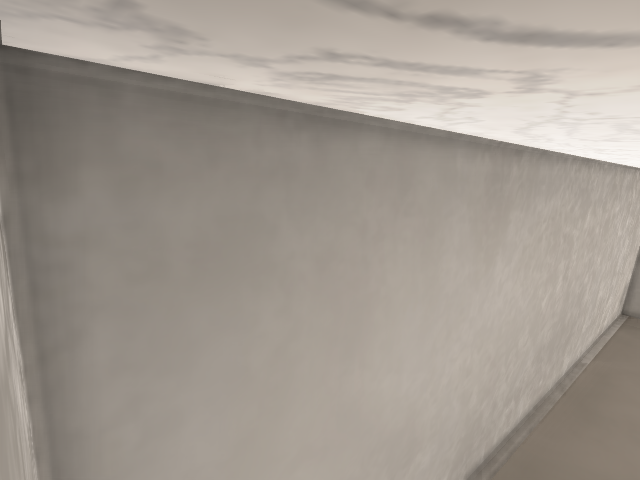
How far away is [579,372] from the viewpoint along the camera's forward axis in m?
1.425

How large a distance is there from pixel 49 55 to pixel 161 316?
19.3 centimetres

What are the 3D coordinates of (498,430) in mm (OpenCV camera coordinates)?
(495, 529, 980)

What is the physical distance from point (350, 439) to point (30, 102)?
526 millimetres

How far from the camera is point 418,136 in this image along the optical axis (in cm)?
46.3

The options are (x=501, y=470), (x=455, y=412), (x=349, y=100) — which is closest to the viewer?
(x=349, y=100)

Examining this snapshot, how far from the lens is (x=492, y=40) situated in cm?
13.7

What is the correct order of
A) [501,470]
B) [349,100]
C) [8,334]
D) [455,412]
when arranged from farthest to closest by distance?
1. [501,470]
2. [455,412]
3. [349,100]
4. [8,334]

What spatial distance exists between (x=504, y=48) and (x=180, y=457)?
0.398 m

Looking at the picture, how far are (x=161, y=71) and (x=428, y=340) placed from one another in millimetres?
548

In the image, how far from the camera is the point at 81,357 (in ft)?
0.851

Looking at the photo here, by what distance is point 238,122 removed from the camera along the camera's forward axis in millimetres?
299

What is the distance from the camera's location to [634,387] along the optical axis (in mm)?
1331

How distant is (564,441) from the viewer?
3.403 feet

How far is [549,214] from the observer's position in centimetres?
86.8

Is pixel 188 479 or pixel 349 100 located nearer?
pixel 349 100

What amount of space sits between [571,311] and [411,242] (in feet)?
3.557

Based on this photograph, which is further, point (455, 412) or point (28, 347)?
point (455, 412)

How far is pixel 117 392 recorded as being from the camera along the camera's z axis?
0.282 metres

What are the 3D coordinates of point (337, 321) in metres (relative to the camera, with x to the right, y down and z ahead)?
(0.022, 0.101, 0.437)

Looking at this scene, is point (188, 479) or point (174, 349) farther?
point (188, 479)

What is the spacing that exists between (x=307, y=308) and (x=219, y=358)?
0.356 feet

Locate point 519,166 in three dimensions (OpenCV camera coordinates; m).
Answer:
(0.391, -0.144, 0.692)
